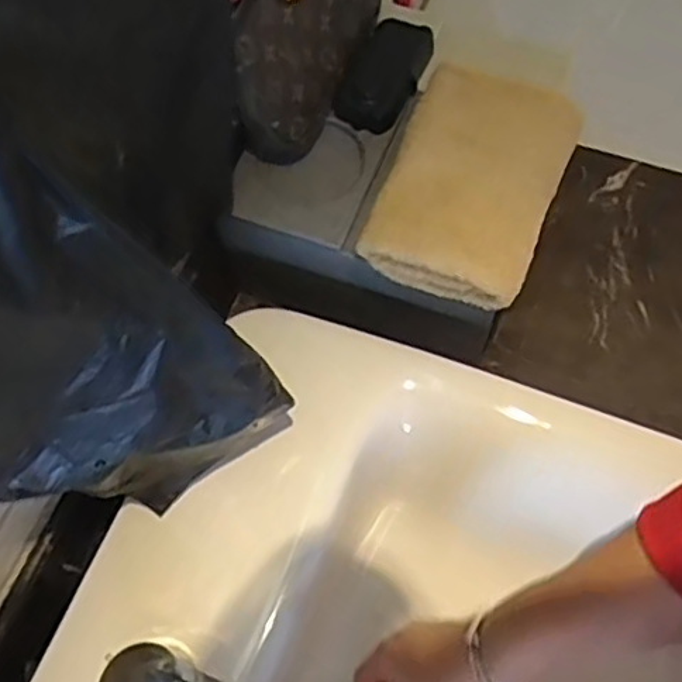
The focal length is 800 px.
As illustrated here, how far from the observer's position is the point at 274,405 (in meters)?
0.495

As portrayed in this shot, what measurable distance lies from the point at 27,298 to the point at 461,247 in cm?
30.2

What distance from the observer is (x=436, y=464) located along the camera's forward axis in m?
0.608

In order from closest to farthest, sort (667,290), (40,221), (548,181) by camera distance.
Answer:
(40,221)
(548,181)
(667,290)

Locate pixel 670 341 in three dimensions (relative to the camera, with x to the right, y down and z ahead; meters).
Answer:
(0.286, 0.000, 0.694)

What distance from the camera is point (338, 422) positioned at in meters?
0.612

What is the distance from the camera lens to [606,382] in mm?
679

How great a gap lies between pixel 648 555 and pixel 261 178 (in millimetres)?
384

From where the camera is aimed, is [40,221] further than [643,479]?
No

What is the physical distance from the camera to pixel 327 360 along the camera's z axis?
0.601 m

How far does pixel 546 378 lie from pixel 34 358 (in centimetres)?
44.5

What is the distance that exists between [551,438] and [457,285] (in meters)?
0.137

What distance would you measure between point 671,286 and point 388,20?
350mm

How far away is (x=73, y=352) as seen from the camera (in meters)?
0.374

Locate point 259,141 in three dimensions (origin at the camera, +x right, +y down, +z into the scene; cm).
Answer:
(-6.1, -14.9, 58.9)

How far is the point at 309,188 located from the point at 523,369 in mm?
240

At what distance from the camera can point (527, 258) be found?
1.803 feet

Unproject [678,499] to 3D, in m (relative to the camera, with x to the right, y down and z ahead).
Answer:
(0.176, 0.082, 0.420)

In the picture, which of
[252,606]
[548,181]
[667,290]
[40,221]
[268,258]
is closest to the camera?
[40,221]

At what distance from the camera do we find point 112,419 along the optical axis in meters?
0.430

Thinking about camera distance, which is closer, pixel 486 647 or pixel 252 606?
pixel 486 647

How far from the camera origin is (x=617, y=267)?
73.3cm

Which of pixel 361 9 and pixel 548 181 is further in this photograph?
pixel 361 9
